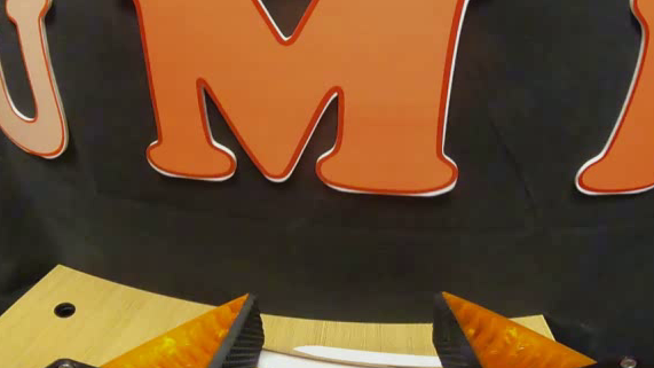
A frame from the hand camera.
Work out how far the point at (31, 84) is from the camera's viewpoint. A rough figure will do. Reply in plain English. In this image, the depth of the point at (31, 84) is roughly 15 in.
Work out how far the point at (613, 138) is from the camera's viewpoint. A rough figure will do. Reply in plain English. In this image, the depth of the point at (613, 138) is roughly 13 in.
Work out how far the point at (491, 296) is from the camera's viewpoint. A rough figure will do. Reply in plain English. In this image, the depth of the point at (491, 296) is roughly 21 in.
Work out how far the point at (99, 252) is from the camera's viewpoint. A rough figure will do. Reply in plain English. In this image, the depth of the point at (99, 252) is roughly 24 in.
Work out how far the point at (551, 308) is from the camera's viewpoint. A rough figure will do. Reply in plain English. In this image, the depth of the point at (551, 308) is roughly 22 in.
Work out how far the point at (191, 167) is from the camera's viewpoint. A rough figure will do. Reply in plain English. In this image, the depth of the point at (191, 167) is roughly 16 in.
